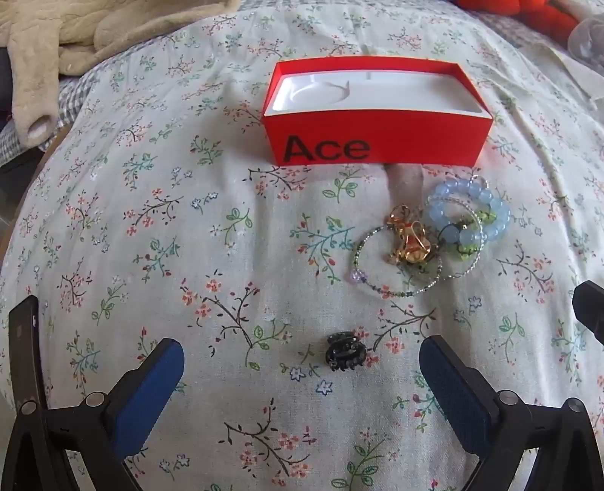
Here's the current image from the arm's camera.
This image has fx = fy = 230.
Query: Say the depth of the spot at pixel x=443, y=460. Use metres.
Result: 0.117 m
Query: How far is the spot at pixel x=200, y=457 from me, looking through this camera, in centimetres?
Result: 13.2 cm
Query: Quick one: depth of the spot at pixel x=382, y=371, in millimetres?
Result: 152 mm
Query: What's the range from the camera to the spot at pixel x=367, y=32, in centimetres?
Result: 33.3 cm
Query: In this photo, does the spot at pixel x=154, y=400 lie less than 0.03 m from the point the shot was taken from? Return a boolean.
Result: false
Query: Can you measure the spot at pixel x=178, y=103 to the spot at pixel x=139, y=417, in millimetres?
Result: 357 mm
